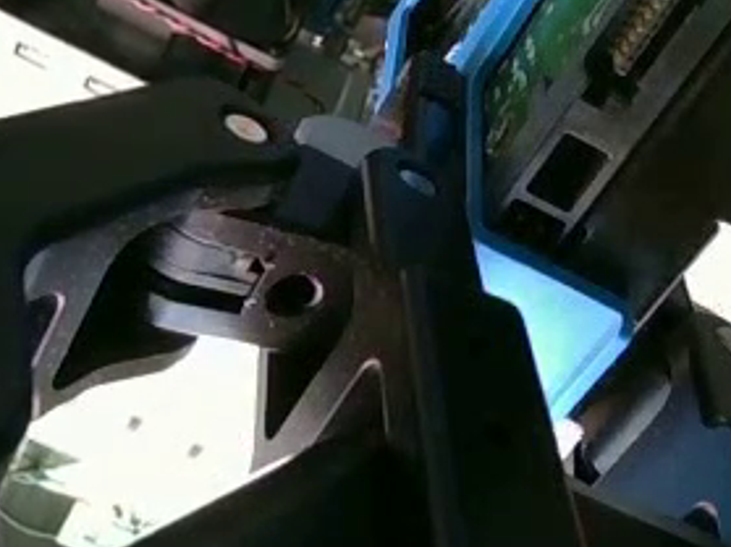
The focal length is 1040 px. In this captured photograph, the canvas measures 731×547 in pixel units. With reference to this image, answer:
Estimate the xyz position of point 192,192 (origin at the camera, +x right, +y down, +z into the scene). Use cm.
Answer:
(-1.7, -0.8, 10.3)

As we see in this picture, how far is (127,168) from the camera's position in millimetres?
97

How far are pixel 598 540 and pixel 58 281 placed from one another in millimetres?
51

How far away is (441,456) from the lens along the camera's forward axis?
0.079 metres

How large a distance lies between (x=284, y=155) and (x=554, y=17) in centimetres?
4.8

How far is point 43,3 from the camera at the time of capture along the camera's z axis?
317 millimetres

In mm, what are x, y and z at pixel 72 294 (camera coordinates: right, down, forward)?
(-26, 2, 96)

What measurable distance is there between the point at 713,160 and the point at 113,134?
0.221 ft

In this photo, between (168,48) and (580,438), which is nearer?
(580,438)

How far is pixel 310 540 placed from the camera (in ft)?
0.249

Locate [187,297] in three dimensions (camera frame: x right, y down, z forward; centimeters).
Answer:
(-1.9, 0.2, 11.3)

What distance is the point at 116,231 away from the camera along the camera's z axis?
95 mm

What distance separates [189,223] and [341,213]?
18mm

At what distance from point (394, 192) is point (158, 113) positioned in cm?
2.7

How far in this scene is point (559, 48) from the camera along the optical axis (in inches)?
5.23

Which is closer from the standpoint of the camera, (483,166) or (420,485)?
(420,485)

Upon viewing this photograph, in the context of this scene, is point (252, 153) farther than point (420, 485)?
Yes

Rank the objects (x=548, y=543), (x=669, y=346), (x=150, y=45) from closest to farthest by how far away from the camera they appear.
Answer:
(x=548, y=543), (x=669, y=346), (x=150, y=45)

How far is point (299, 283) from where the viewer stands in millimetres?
119

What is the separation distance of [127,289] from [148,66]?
0.730ft

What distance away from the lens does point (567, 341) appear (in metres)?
0.133

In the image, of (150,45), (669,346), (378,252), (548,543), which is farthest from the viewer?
(150,45)

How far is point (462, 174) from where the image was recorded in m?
0.128
